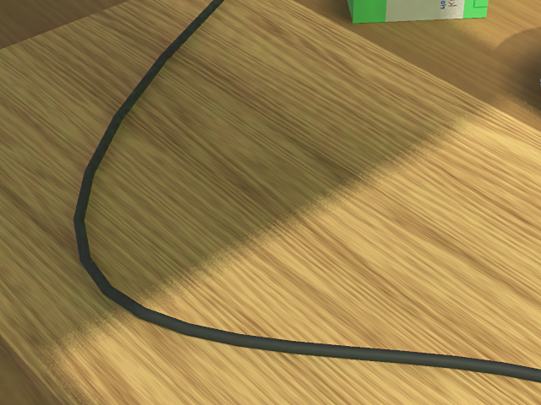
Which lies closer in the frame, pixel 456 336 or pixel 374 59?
pixel 456 336

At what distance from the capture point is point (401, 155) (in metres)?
0.45

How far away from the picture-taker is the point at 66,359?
36.1 cm

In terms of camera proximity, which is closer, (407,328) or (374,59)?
(407,328)

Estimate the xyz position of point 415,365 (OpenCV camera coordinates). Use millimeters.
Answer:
(49, 55, 356)

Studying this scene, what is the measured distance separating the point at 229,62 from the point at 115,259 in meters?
0.15

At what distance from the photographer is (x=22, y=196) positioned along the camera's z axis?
1.419ft

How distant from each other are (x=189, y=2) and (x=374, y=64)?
0.374ft

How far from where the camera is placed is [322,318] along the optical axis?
1.228 ft

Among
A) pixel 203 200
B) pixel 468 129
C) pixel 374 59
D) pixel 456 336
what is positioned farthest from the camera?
pixel 374 59

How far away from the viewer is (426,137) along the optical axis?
0.46 metres

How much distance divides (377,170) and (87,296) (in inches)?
5.29

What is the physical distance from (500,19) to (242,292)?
0.837 feet

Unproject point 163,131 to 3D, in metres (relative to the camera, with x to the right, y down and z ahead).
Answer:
(-0.047, -0.032, 0.468)

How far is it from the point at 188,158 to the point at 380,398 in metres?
0.15

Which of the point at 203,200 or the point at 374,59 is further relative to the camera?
the point at 374,59

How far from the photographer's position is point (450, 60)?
529mm

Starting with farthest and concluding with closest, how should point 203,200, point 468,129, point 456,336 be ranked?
point 468,129
point 203,200
point 456,336

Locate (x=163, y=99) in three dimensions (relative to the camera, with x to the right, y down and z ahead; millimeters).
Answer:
(-50, -48, 488)

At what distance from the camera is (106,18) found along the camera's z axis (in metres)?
0.55

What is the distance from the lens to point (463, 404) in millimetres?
342

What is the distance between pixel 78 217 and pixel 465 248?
0.15 metres

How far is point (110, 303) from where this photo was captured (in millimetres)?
382
